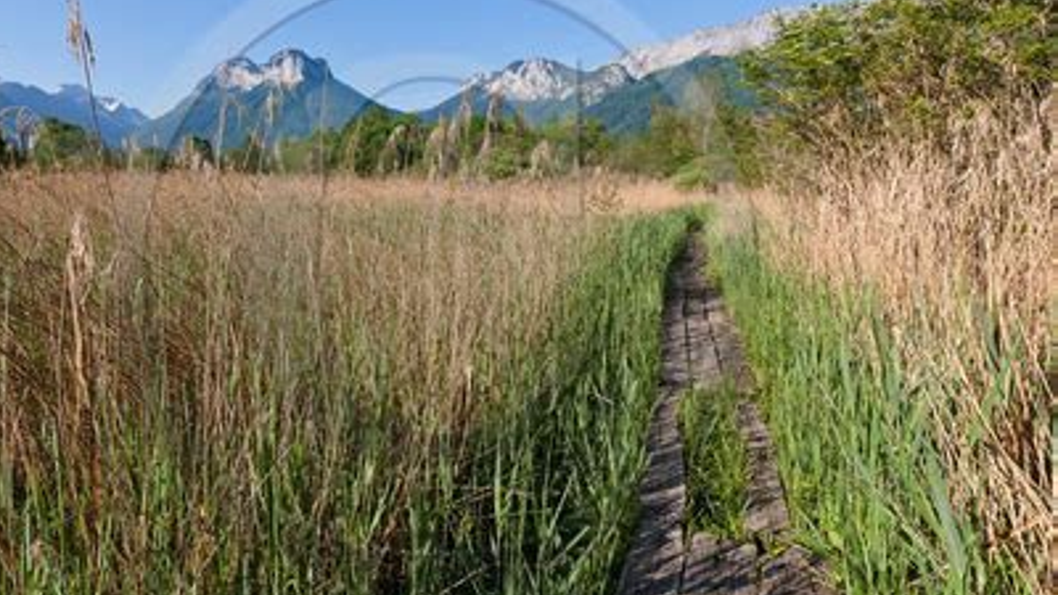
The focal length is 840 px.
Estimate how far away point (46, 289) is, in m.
3.929
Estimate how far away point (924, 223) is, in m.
4.584
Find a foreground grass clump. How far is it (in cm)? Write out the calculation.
Location: (715, 461)
Opposite edges: (707, 390), (720, 535)
Size in the image = sqrt((720 - 707)^2 + (535 - 390)^2) = 146 px
Actual size ≈ 80.0 cm
Distance from the camera = focal length * actual size / size in the image = 840 * 80.0 / 146 = 460.3 cm
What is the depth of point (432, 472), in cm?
401.7
